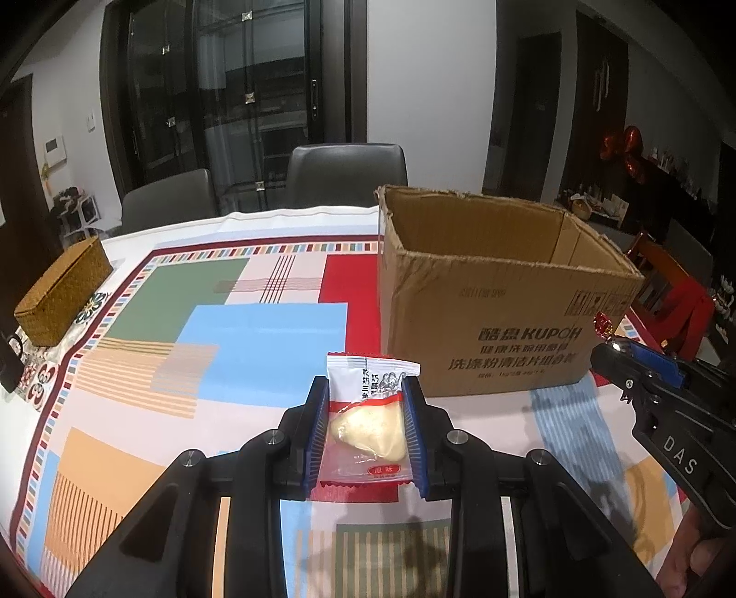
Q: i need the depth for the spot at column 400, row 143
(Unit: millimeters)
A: 1132 millimeters
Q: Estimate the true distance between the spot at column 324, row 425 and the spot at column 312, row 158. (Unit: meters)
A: 0.883 meters
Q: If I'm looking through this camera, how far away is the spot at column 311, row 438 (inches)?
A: 3.0 inches
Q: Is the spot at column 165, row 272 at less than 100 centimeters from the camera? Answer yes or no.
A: yes
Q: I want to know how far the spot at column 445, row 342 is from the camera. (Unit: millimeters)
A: 198 millimeters
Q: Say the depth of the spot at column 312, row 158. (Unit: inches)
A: 31.2 inches
